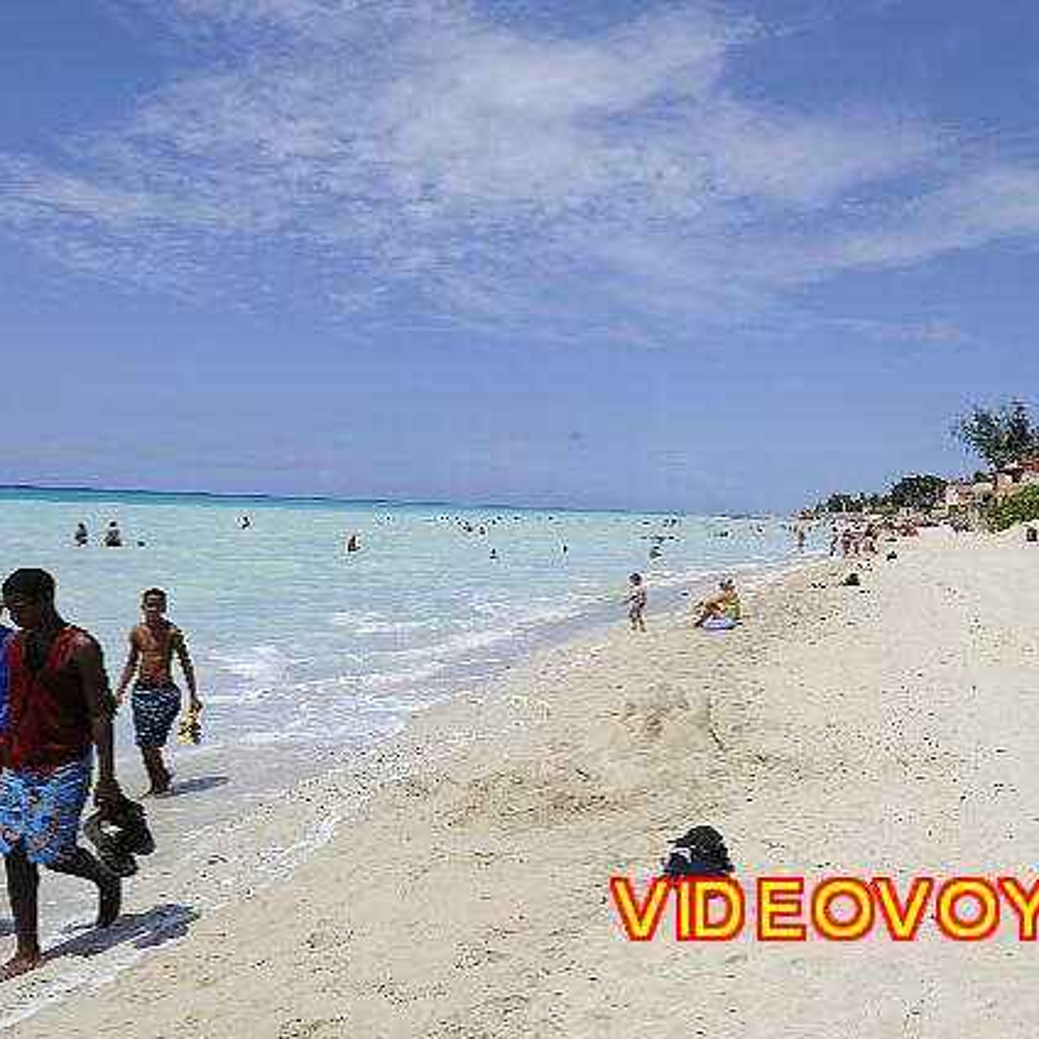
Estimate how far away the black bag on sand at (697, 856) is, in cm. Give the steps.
Edge pixels: (662, 866), (734, 866)
Physical size ≈ 38.6 cm
Apparent size = 734 − 662 = 72 px
Focal length ≈ 970 px
Distance from the camera = focal length × physical size / apparent size = 970 × 38.6 / 72 = 520.0 cm
